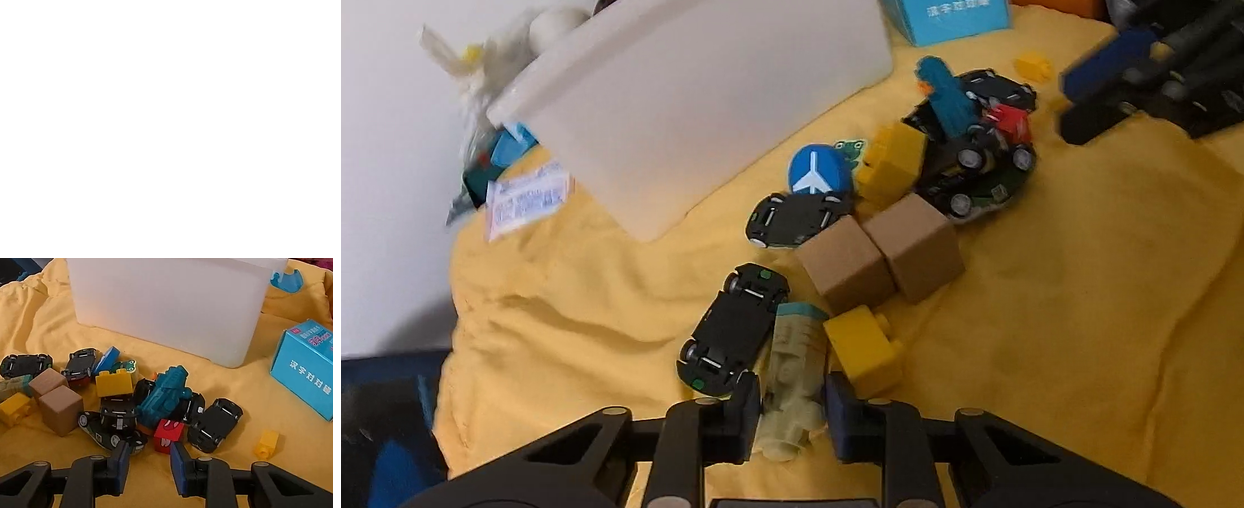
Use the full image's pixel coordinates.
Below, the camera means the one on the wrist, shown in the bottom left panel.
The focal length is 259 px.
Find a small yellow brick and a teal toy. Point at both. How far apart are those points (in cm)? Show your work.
Small yellow brick: pixel (267, 443), depth ~ 19.6 cm
Teal toy: pixel (167, 393), depth ~ 20.7 cm
Offset across the image ~ 9.4 cm
Depth offset = 20.7 - 19.6 = 1.1 cm
Straight-line distance = sqrt(offset across the image**2 + depth offset**2) = sqrt(9.4**2 + 1.1**2) = 9.5 cm
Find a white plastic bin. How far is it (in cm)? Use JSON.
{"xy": [170, 292], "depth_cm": 25.6}
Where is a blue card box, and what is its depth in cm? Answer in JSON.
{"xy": [317, 369], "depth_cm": 22.7}
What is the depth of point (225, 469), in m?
0.089
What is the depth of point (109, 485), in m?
0.095
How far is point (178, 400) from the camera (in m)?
0.213
